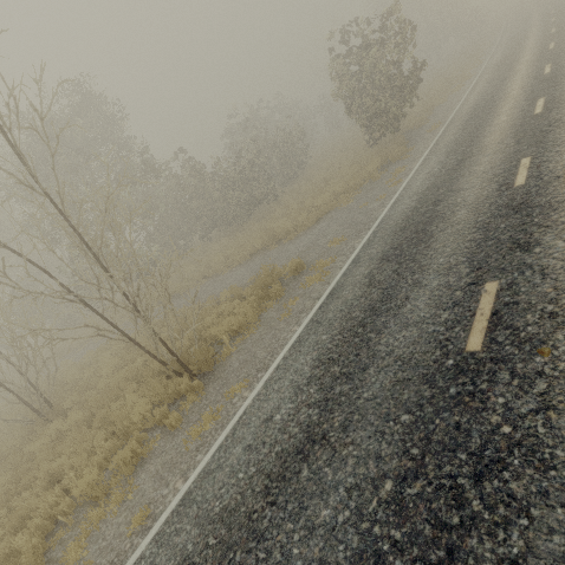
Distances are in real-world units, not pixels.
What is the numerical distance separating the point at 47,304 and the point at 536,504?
91.7 feet

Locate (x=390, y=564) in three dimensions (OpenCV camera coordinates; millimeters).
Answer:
(914, 2406, 3176)

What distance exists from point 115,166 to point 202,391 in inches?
790

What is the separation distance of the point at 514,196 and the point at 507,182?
0.91m

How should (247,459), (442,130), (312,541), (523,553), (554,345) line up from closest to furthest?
(523,553)
(312,541)
(554,345)
(247,459)
(442,130)

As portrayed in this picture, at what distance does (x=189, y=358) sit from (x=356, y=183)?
1124 cm

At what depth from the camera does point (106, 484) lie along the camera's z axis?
676 cm

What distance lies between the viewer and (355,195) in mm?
16187

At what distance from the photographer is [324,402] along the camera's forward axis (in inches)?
216

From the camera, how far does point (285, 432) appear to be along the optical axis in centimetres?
538

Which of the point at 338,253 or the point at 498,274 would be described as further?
the point at 338,253

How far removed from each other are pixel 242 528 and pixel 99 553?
9.75 feet

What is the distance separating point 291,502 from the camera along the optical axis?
423 centimetres

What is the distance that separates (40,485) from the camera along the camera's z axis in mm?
8293

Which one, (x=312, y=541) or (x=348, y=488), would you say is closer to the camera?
(x=312, y=541)

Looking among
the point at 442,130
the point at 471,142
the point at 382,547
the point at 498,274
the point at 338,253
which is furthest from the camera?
the point at 442,130

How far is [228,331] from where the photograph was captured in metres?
9.91

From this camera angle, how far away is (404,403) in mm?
4659

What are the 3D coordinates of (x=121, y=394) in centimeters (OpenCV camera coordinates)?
(-462, 319, 1032)

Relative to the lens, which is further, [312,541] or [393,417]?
[393,417]

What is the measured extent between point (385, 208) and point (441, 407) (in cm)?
857

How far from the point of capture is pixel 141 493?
20.5 ft

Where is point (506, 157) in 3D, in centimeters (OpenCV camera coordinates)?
(543, -302, 987)
